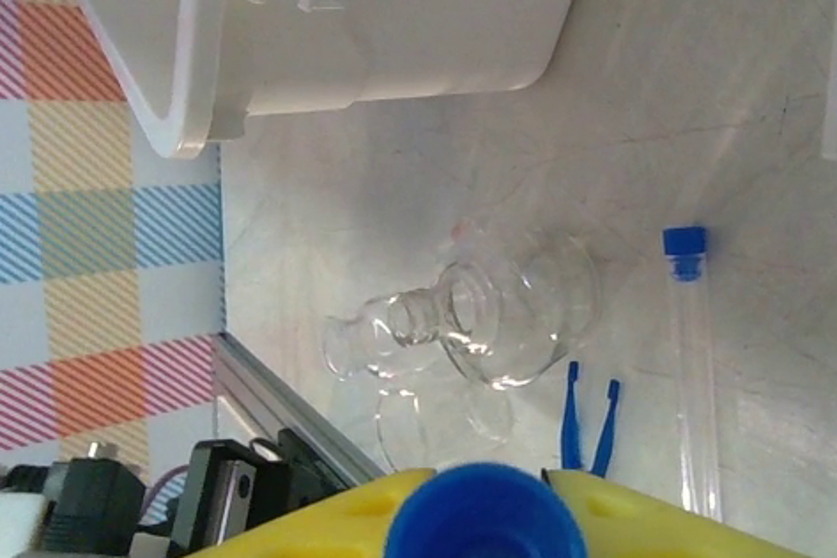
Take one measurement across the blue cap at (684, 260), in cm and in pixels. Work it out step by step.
Actual size ≈ 2.1 cm
Edges: (684, 227), (684, 280)
Size in pixels = 280 - 227 = 53 px
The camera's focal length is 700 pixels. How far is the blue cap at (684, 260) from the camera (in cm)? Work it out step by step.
Depth = focal length * actual size / size in pixels = 700 * 2.1 / 53 = 27.7 cm
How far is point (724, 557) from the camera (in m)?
0.067
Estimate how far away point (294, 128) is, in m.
0.560
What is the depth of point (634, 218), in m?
0.296
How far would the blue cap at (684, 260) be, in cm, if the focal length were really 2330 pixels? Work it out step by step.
Depth = focal length * actual size / size in pixels = 2330 * 2.1 / 53 = 92.3 cm
